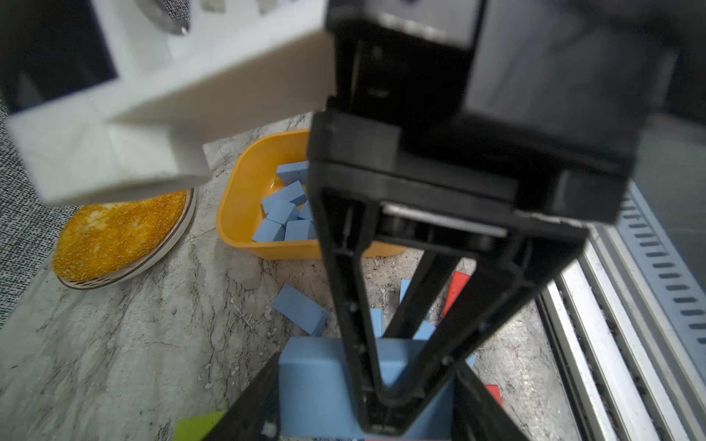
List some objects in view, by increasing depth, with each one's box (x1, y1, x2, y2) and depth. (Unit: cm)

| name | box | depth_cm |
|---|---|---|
| plate | [57, 188, 196, 290] | 28.8 |
| yellow flatbread | [53, 191, 186, 282] | 29.3 |

